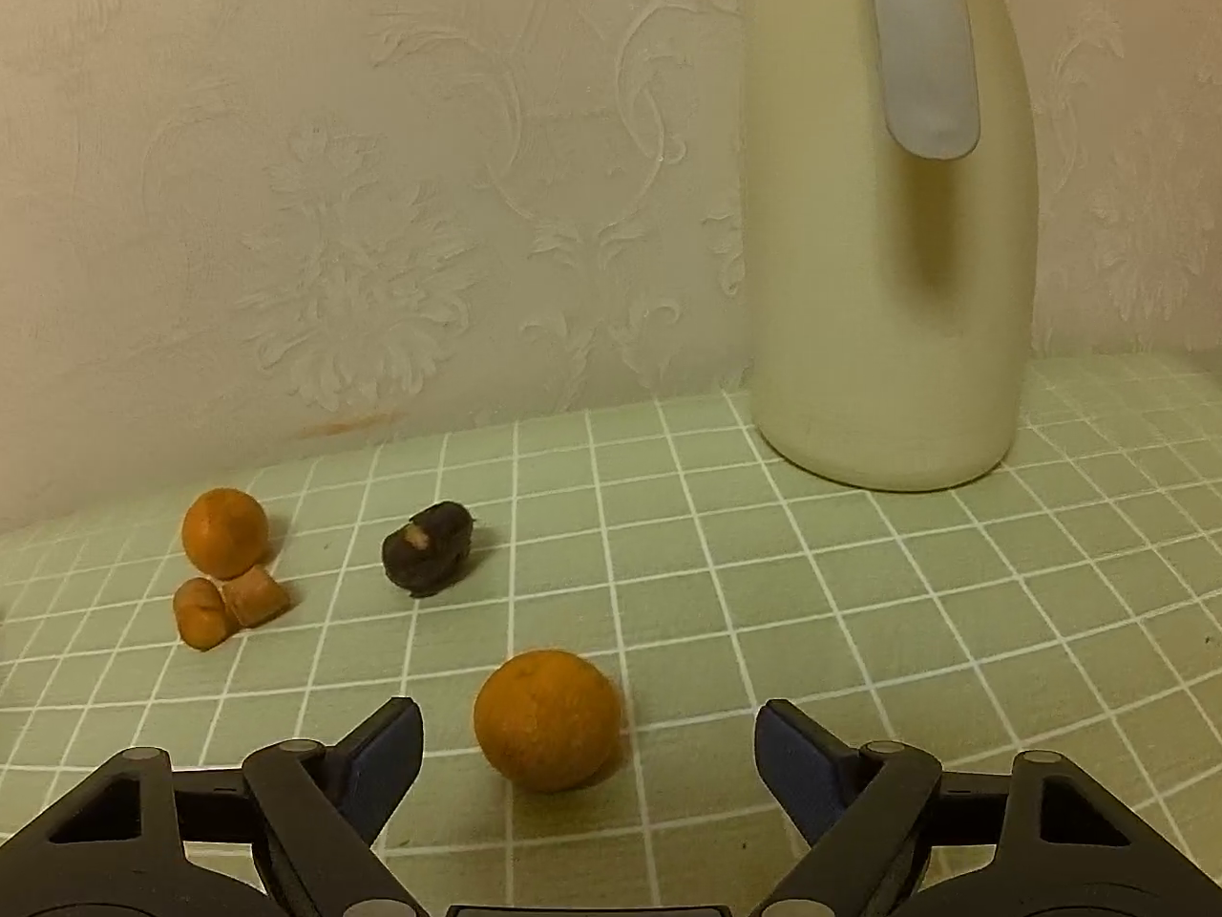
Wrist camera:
The true width of the round orange fruit at pixel (544, 714) is 39 millimetres.
Of the two, the round orange fruit at pixel (544, 714) and the jug, the farther is the jug.
Between the round orange fruit at pixel (544, 714) and the jug at pixel (895, 355), the distance is 182 millimetres.
